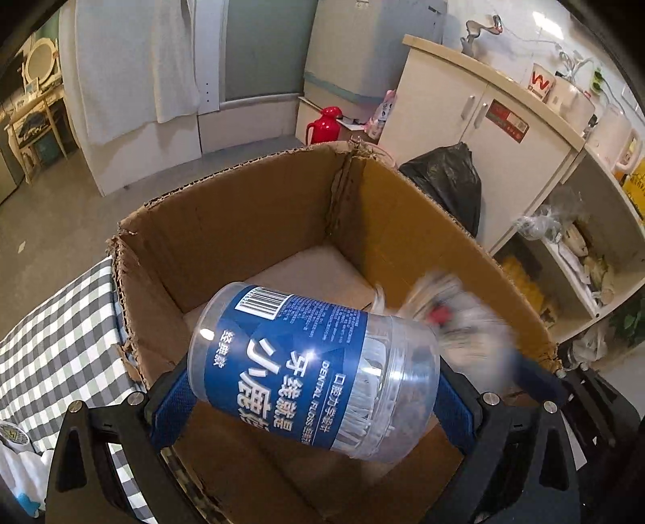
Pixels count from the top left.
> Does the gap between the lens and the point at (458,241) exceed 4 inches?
yes
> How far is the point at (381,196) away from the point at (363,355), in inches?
~7.2 inches
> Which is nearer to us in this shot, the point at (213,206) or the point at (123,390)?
the point at (123,390)
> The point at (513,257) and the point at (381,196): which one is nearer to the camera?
the point at (381,196)
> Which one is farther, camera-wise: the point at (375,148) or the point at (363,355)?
the point at (375,148)
